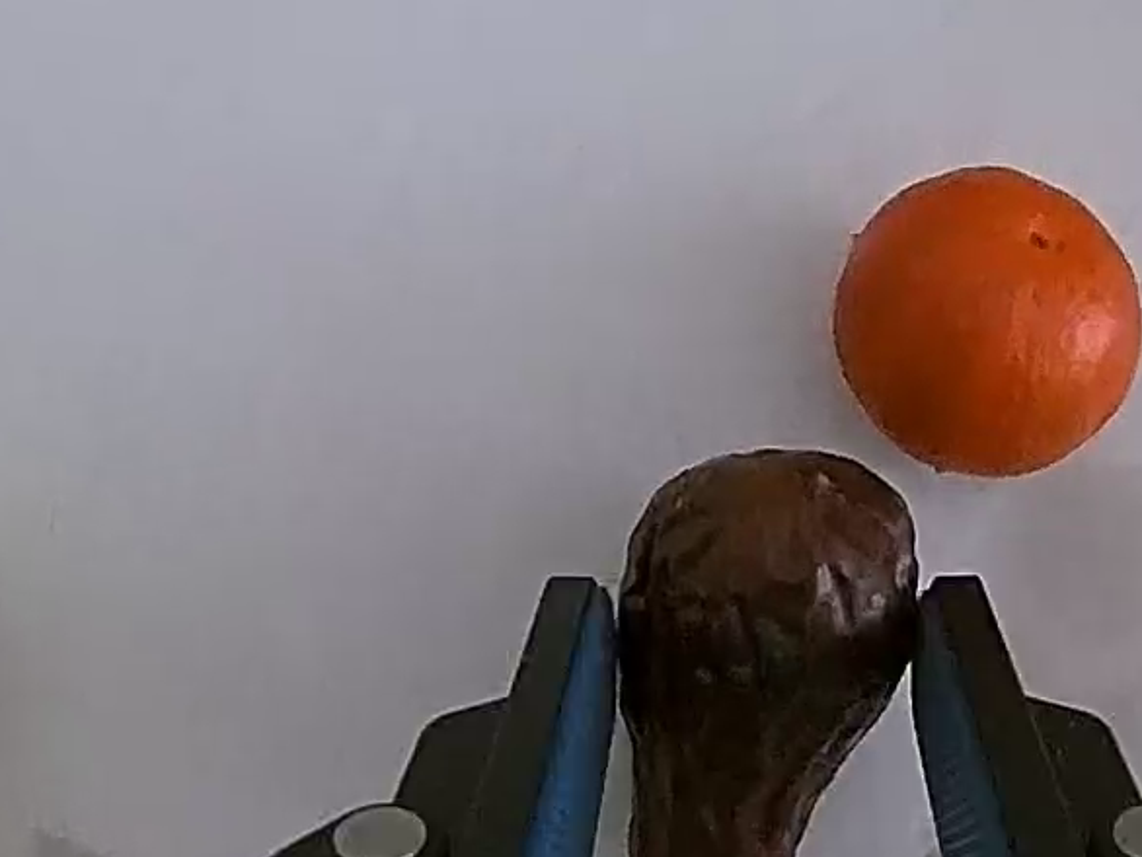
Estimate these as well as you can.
Which piece, left or right, would the dark brown oblong fruit at (x=772, y=571) land in if the picture were sliced top to bottom at a point between the small orange fruit at (x=989, y=316) and the dark brown oblong fruit at (x=772, y=571)?
A) right
B) left

B) left

Suppose the small orange fruit at (x=989, y=316) stays put and the dark brown oblong fruit at (x=772, y=571) gets nudged away from it. Seen from the camera, does the dark brown oblong fruit at (x=772, y=571) slide right or left?
A) left
B) right

A) left

With y pointing up, when moving the mouse from the small orange fruit at (x=989, y=316) to the dark brown oblong fruit at (x=772, y=571), is the vertical offset negative or positive?
A) positive
B) negative

B) negative

